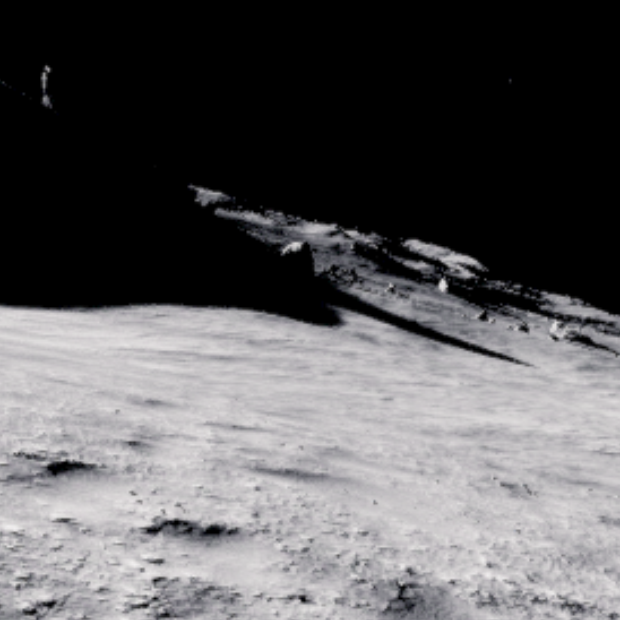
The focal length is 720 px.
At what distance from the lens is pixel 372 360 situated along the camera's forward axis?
1364 inches

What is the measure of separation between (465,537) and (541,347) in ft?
223

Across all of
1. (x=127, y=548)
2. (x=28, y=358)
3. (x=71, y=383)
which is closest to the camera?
(x=127, y=548)

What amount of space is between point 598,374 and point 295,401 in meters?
50.6

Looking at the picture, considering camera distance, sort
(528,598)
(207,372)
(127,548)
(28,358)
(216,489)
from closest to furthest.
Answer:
(127,548) < (528,598) < (216,489) < (28,358) < (207,372)

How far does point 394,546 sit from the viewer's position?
186 inches

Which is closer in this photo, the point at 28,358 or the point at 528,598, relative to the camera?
the point at 528,598

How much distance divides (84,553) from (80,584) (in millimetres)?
340

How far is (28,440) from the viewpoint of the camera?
15.4ft

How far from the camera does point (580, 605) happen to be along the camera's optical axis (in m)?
4.65

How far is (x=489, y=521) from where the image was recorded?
640cm

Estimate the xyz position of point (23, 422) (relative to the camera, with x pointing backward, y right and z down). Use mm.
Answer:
(-5205, -2196, 870)

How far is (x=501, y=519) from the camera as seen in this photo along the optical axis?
21.8 ft

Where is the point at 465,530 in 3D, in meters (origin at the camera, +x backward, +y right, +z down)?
(-5.78, 1.14, 1.72)

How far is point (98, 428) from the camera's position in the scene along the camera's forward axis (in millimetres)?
5812

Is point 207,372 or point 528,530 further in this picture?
point 207,372

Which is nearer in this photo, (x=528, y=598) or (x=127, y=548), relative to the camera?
(x=127, y=548)

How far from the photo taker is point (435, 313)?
79.5 m

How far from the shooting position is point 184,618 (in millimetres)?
2698

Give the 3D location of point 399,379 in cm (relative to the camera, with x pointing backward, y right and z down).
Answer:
(-2769, 303, 270)

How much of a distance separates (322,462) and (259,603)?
157 inches

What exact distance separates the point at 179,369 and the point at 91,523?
45.0 ft

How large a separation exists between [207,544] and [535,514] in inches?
181
